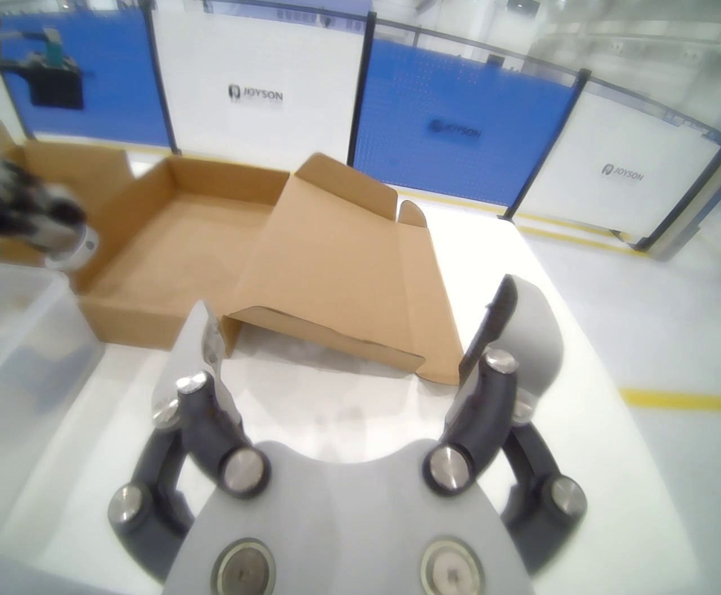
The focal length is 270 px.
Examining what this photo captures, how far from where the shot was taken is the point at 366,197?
1.593 ft

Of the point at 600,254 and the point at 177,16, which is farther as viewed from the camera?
the point at 600,254

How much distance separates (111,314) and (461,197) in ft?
8.668

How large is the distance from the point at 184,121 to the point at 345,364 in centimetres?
268.6

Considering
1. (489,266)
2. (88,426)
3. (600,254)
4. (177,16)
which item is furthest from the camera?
(600,254)

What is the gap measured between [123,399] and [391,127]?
2286mm

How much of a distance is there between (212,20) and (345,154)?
1.229 metres

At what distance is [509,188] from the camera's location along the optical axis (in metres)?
2.322

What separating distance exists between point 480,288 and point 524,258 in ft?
0.526

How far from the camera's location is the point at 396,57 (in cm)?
173.1

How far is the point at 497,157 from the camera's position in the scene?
214.3 cm

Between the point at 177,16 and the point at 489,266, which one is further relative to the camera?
the point at 177,16

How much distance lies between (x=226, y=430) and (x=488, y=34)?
2.502 m

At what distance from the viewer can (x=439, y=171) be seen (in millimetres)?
2262

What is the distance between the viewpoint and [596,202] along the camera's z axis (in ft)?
7.782

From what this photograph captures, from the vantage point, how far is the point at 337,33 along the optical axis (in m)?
1.682

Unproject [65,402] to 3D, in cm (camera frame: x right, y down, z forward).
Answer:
(-26.0, 10.4, 22.9)

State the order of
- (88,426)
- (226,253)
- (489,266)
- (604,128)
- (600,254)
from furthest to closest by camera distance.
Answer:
(600,254) → (604,128) → (489,266) → (226,253) → (88,426)

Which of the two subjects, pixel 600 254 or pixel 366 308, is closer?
pixel 366 308

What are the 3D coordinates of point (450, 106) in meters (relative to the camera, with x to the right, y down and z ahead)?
(0.718, -1.325, 1.904)

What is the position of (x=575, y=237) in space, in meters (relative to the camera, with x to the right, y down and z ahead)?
(2.155, -0.491, 2.491)

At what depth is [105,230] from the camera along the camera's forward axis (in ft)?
1.119

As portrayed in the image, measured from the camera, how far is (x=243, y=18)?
1.645 metres
